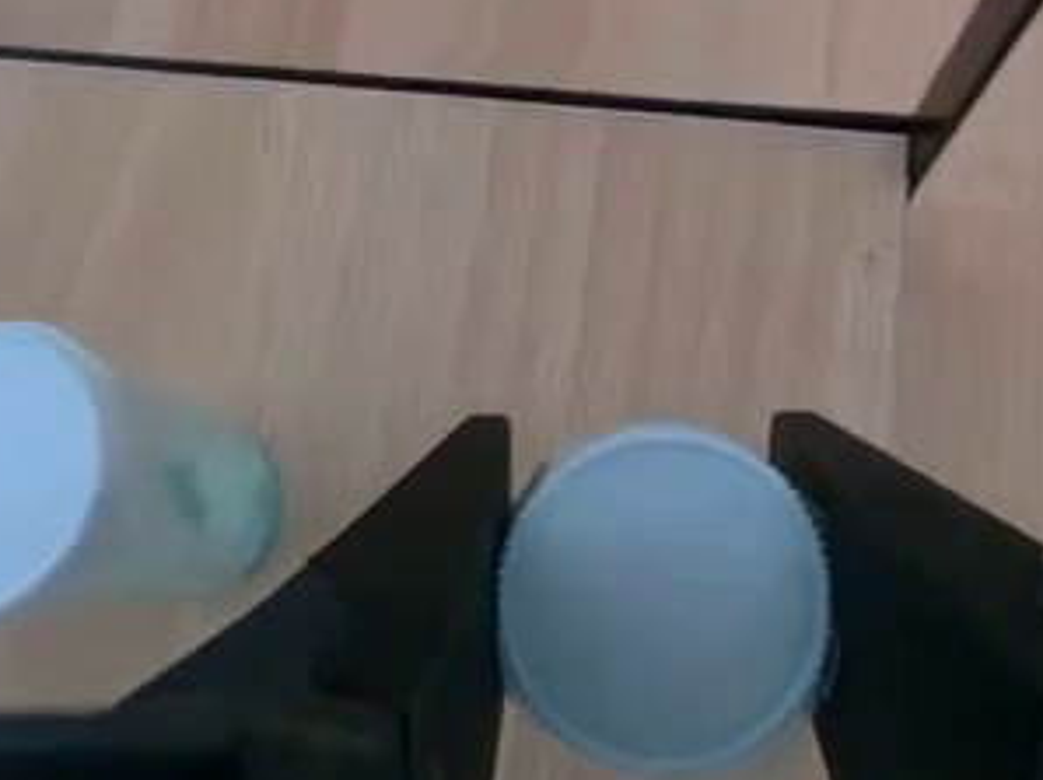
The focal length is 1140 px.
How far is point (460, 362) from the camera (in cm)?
16.0
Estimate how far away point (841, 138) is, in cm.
16.4
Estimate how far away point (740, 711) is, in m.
0.085
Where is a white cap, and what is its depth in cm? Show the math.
Location: (666, 589)
Edges: (663, 424), (663, 774)
Size in the image = 774 − 424 = 350 px
Physical size ≈ 2.6 cm
Distance from the camera = focal length × physical size ÷ size in the image = 1140 × 2.6 ÷ 350 = 8.5 cm
